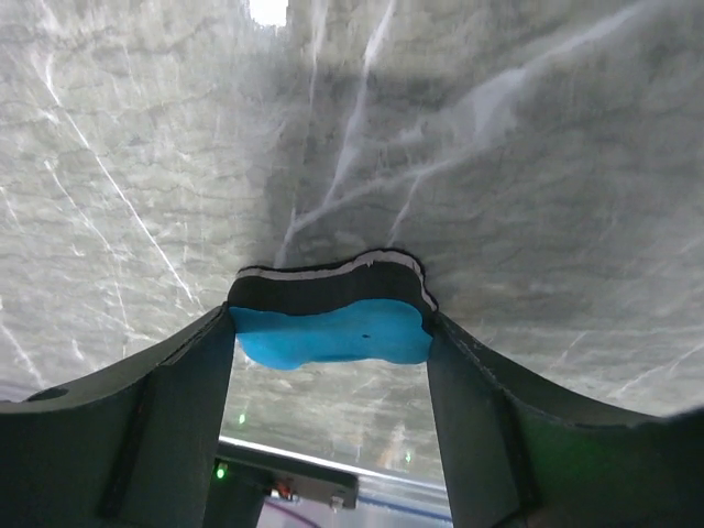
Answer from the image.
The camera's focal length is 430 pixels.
Q1. What's the camera's distance to the blue eraser @ (330, 332)? No need to be exact.
A1. roughly 136 mm

